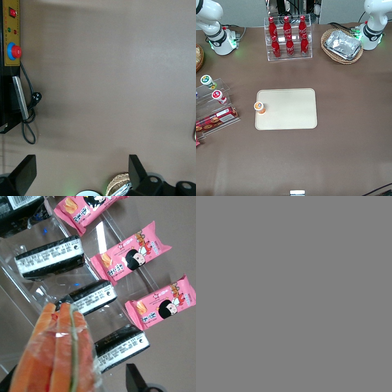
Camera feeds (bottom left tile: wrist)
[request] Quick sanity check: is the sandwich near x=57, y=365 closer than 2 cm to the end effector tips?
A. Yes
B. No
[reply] B.
